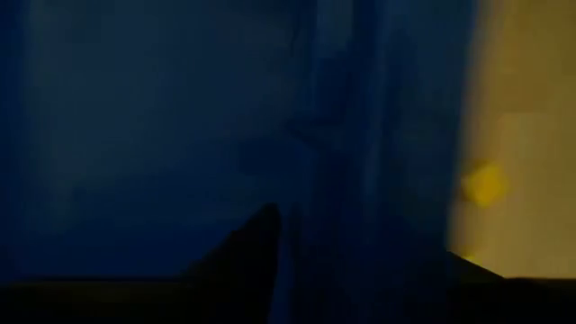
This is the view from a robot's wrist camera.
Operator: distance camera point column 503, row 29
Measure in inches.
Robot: approximately 10 in
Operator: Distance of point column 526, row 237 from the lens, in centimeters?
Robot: approximately 29 cm
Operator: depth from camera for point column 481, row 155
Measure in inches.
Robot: approximately 11 in
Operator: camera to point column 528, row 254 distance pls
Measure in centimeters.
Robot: approximately 29 cm
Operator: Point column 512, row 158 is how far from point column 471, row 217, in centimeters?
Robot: approximately 7 cm
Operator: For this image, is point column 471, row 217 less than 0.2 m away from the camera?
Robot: no
